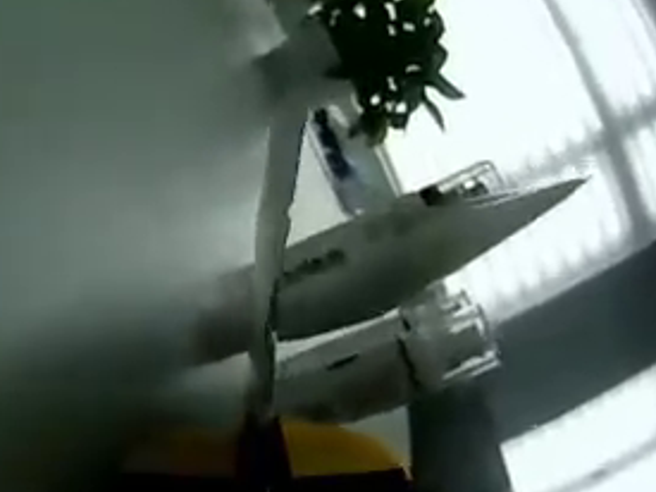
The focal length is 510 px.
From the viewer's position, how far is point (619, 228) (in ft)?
7.38

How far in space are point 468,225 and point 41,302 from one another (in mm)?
159

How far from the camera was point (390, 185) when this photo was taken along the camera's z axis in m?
2.29

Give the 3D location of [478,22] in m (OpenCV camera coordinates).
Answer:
(0.742, -1.023, 2.154)

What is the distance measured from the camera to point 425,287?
0.21m

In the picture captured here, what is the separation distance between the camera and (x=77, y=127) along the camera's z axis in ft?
0.60

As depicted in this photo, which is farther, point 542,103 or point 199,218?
point 542,103

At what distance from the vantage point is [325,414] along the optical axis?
0.22 meters

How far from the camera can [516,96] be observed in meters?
2.20

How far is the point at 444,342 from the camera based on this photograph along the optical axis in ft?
0.71

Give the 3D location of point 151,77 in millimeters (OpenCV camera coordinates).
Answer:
(-108, -103, 286)

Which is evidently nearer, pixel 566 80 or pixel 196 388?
pixel 196 388

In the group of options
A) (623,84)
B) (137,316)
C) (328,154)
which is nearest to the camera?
(137,316)

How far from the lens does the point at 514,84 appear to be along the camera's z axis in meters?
2.19

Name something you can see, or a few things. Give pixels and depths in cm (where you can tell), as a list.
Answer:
- tube [425, 240]: 20.5 cm
- green sachet [275, 268]
- plant [375, 41]: 80.8 cm

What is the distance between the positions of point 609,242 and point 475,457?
1.27 meters

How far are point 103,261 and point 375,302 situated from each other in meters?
0.11

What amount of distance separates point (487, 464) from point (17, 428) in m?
1.94
